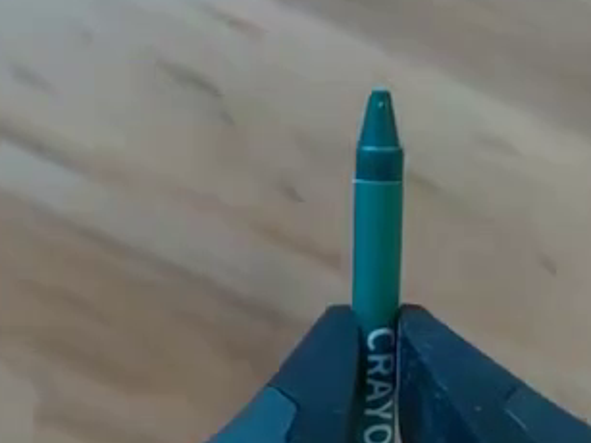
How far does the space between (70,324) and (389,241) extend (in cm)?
7.8

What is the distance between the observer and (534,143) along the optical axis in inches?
5.07

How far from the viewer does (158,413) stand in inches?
5.62

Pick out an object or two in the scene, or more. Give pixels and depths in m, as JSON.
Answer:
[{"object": "green crayon", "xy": [376, 187], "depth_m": 0.097}]

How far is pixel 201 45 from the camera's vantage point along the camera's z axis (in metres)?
0.125

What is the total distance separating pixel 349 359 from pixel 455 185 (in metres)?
0.061

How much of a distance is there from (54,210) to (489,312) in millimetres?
96

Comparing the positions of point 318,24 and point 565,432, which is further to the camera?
point 318,24

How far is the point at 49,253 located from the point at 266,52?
62 mm

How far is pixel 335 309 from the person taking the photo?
104 millimetres

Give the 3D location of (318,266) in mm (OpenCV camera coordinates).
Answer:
(5, 10, 135)

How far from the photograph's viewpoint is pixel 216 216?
132 mm

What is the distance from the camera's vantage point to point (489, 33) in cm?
12.4

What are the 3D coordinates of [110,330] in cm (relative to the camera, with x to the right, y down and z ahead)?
(-4.0, 2.4, 13.8)

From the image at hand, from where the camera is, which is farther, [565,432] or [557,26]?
[557,26]

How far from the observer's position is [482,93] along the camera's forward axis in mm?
127

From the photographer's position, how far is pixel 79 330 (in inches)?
5.44
